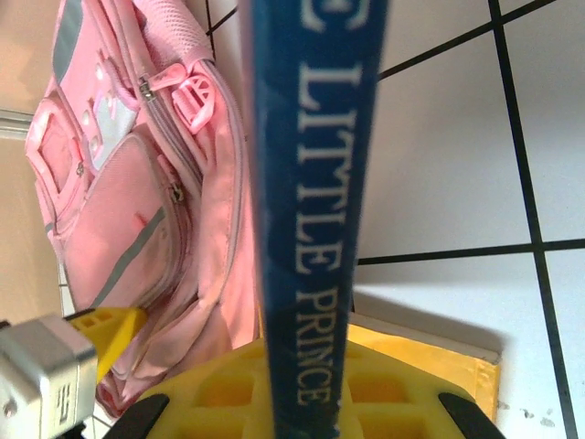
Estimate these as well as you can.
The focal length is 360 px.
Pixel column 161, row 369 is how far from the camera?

26.3 cm

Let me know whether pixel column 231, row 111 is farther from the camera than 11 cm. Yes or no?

Yes

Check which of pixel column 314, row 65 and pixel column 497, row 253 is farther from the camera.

Pixel column 497, row 253

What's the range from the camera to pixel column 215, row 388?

7.1 cm

